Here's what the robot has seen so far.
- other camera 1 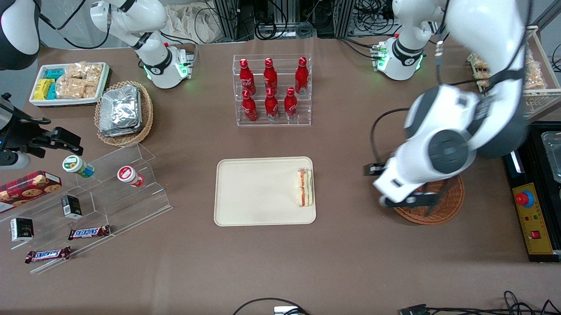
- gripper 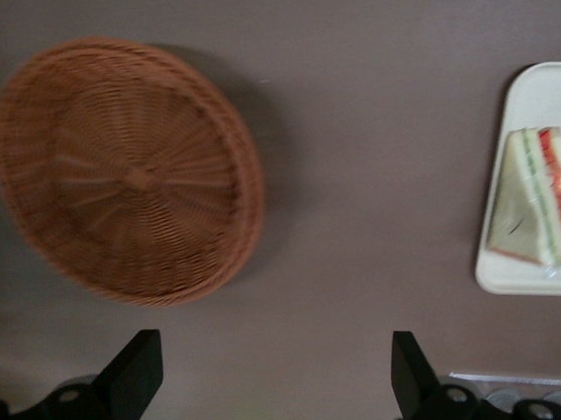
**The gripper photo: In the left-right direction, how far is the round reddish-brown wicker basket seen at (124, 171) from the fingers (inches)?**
7.7 to the left

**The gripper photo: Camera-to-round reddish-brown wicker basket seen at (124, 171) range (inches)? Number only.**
17.5

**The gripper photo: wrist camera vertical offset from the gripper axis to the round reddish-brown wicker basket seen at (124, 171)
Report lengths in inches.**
2.0 up

